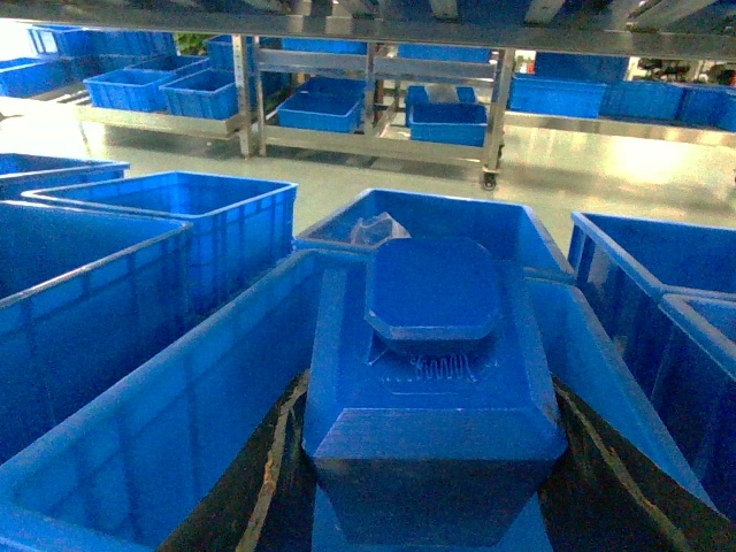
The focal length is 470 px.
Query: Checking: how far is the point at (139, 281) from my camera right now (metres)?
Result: Close to 0.523 m.
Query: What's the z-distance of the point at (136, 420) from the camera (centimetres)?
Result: 26.4 cm from the camera.
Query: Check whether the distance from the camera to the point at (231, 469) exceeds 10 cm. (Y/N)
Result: N.
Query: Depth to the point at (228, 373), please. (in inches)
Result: I'd say 14.7 in.
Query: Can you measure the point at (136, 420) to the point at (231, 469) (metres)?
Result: Best guess: 0.233 m.
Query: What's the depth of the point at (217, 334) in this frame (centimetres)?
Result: I'd say 35.1 cm.
